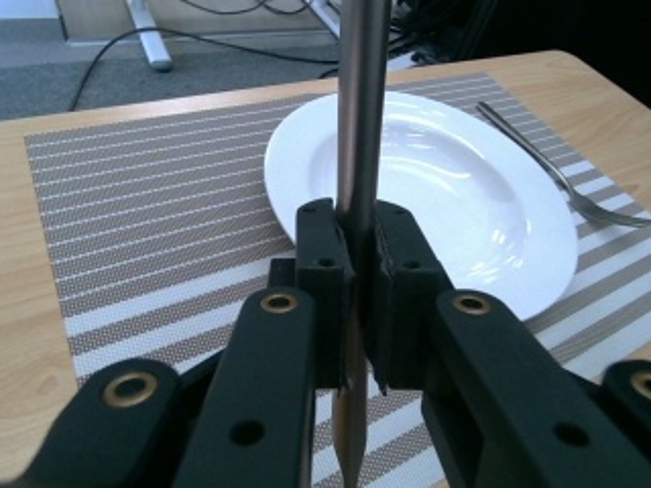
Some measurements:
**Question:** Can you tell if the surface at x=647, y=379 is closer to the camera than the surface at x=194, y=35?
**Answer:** yes

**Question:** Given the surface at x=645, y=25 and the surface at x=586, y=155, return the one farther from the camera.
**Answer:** surface at x=645, y=25

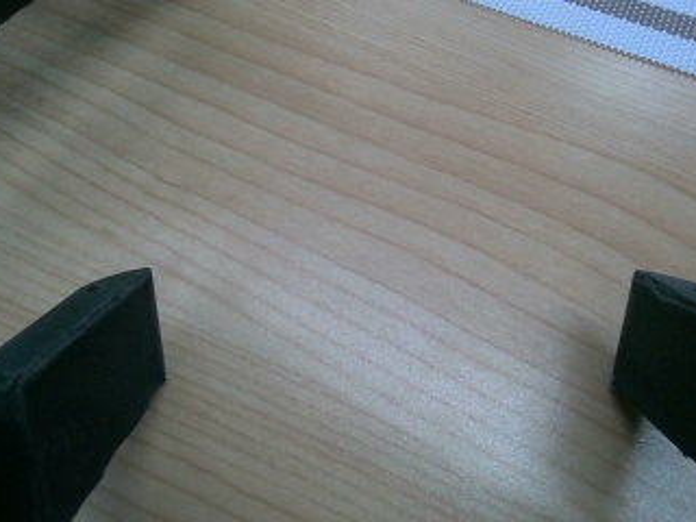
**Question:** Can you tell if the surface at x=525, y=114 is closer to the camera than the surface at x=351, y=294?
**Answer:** no

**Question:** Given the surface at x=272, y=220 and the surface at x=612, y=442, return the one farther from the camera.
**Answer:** surface at x=272, y=220

